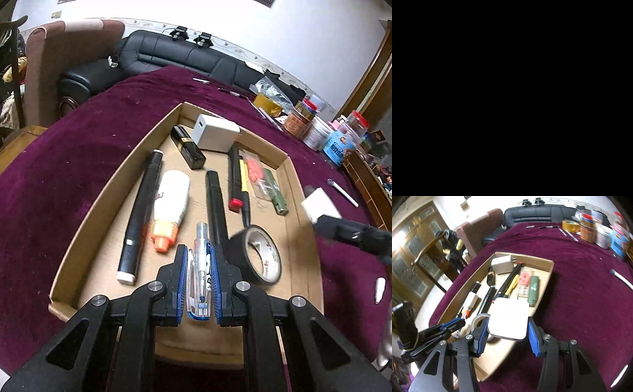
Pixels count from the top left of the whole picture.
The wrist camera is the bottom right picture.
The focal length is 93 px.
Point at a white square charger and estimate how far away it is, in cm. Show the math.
Position in the image: (509, 320)
Edge pixels: (490, 316), (527, 321)
Apparent size = √((527 - 490)² + (321 - 316)²) = 37 px
Real size ≈ 4.4 cm
Depth = focal length × real size / apparent size = 93 × 4.4 / 37 = 11.1 cm
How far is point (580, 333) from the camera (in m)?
0.127
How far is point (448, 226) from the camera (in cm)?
193.1
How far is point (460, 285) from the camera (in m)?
0.308
